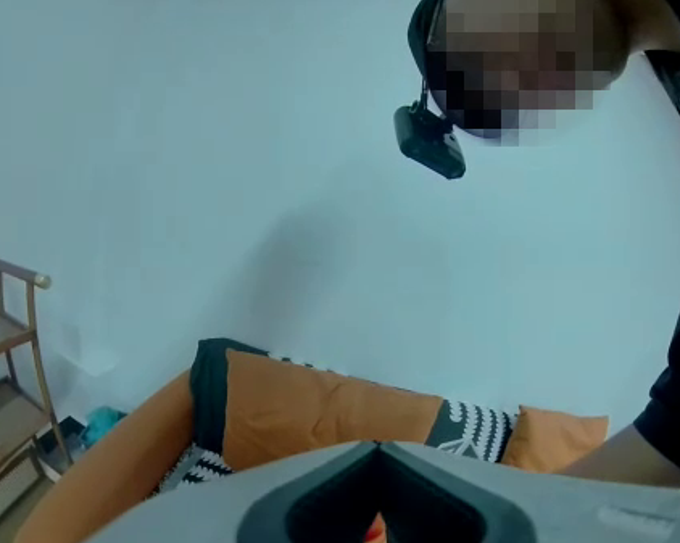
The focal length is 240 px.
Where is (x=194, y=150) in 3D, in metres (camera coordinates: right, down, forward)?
(-0.408, -0.348, 0.633)

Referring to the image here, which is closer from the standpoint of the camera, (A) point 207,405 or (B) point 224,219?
(A) point 207,405

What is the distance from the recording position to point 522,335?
63.5cm

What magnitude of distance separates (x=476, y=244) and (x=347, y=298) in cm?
39.9

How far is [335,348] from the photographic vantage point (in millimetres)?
676

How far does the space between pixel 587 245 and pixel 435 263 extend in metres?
0.60

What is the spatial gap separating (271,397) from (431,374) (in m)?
0.47

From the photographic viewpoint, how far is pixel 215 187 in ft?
2.12

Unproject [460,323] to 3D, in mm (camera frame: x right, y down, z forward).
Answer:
(354, 145, 651)

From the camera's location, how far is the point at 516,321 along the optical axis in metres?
0.64

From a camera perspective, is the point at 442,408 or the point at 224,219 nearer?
the point at 442,408

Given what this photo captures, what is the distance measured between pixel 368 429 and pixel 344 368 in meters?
0.22

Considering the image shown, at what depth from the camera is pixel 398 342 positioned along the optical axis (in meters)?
0.66

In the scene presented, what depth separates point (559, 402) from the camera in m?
0.61

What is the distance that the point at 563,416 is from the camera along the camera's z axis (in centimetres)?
52.1

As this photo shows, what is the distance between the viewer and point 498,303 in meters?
0.64

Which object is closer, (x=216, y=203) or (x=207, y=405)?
(x=207, y=405)

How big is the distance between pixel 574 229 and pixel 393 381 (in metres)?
0.80

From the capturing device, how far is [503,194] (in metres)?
0.62

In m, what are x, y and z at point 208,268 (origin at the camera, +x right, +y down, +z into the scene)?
(-0.372, -0.018, 0.669)

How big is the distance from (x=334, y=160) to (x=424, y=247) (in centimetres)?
33.0
